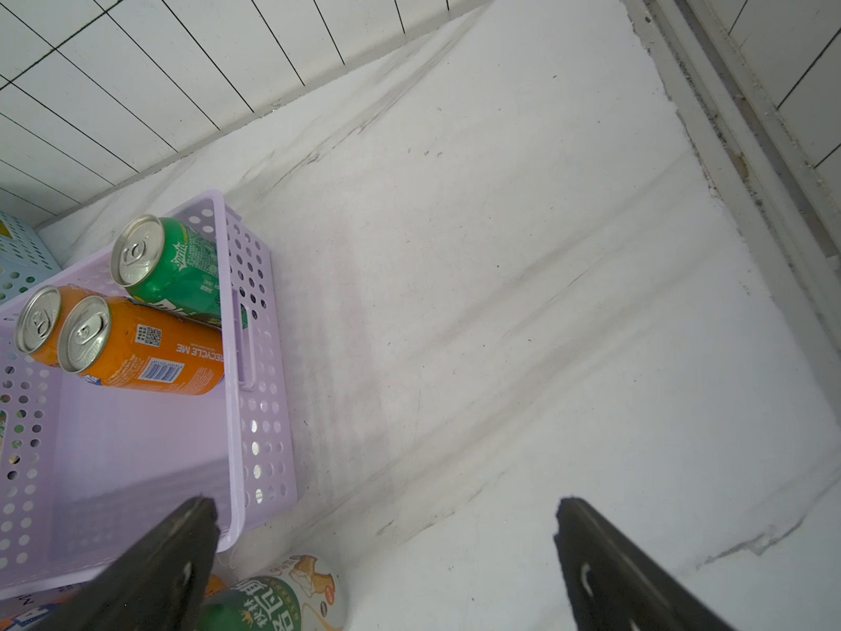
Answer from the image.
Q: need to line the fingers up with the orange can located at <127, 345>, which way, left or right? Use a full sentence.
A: Relative to my fingers, the orange can located at <127, 345> is on my left.
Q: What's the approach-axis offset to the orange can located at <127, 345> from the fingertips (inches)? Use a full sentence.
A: For the fingertips to be even with the orange can located at <127, 345>, the arm must advance 6.2 inches.
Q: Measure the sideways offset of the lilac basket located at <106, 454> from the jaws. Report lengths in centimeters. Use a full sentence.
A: Compared with the fingertips, the lilac basket located at <106, 454> sits off to the side by 29.9 centimeters left.
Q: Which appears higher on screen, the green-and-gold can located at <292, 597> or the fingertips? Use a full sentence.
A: The fingertips are higher in the camera image.
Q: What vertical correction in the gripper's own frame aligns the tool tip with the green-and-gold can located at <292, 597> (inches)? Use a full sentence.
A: The up/down move of the end effector in its own frame that lines it up with the green-and-gold can located at <292, 597> is 6.1 inches down.
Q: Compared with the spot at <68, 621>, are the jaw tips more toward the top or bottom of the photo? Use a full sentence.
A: The jaw tips are nearer the top of the photo than the spot at <68, 621>.
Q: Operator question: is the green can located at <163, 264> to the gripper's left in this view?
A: yes
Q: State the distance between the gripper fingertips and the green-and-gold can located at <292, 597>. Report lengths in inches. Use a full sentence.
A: The separation between the fingertips and the green-and-gold can located at <292, 597> measures 7.0 inches.
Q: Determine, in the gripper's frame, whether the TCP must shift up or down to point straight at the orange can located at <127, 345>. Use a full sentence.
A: In the end effector's frame, the vertical direction toward the orange can located at <127, 345> is down.
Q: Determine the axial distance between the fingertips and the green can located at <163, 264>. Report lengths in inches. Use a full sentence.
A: The forward offset of the green can located at <163, 264> from the gripper's fingertips along the gripper's pointing direction is 7.1 inches.
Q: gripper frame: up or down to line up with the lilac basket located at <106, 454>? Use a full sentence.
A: In the end effector's frame, the vertical direction toward the lilac basket located at <106, 454> is down.
